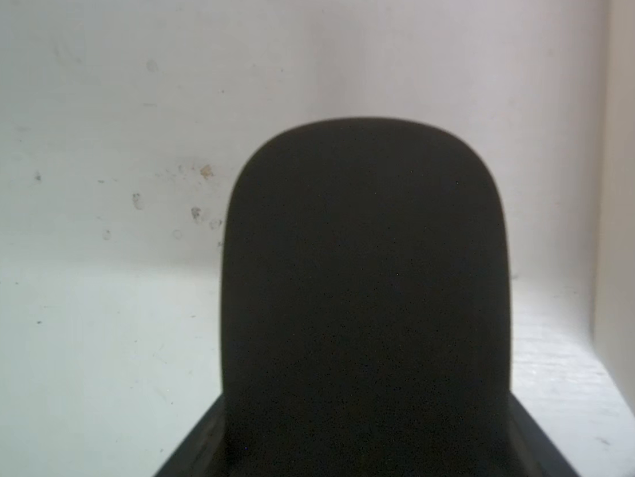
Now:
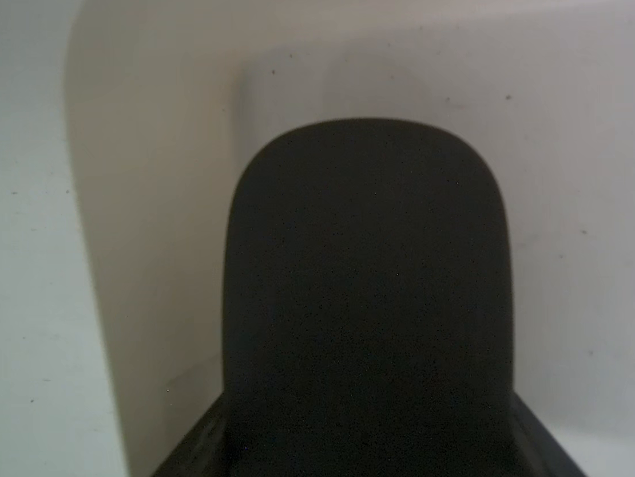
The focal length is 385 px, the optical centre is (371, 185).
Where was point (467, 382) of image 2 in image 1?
moved
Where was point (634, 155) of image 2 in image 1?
out of view
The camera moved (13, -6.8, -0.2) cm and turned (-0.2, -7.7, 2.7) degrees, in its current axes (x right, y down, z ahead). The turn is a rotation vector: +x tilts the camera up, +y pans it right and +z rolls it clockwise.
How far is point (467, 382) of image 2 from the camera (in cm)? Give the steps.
Same point in image 1: it moved, so can't triangulate
Depth by eye ≈ 7.3 cm
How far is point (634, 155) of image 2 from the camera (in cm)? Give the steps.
Same point in image 1: out of view, so can't triangulate
Depth by eye ≈ 8.9 cm
